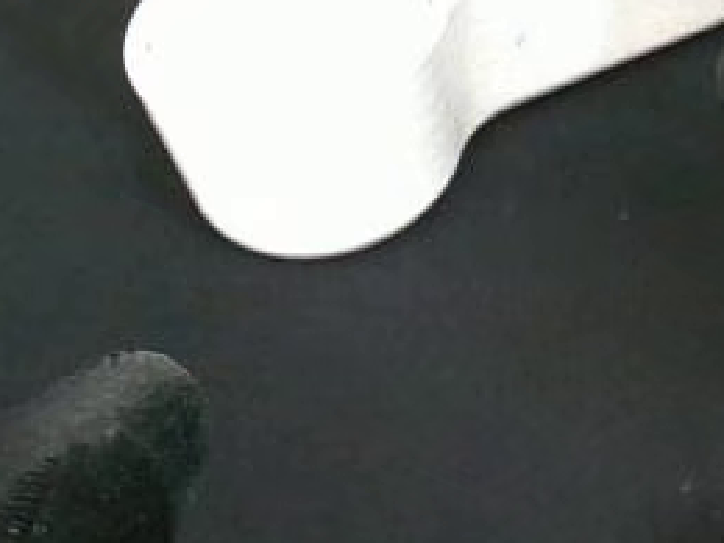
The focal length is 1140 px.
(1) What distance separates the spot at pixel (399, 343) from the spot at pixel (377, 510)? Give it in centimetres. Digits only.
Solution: 3.3
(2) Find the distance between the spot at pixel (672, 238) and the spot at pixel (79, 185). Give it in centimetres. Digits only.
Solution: 12.3
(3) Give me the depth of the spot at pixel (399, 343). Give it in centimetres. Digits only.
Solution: 21.1
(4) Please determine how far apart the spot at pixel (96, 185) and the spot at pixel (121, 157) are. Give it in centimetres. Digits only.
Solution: 0.8
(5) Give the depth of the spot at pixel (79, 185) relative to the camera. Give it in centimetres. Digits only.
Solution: 24.5
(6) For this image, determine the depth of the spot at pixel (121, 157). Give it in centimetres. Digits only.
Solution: 24.8
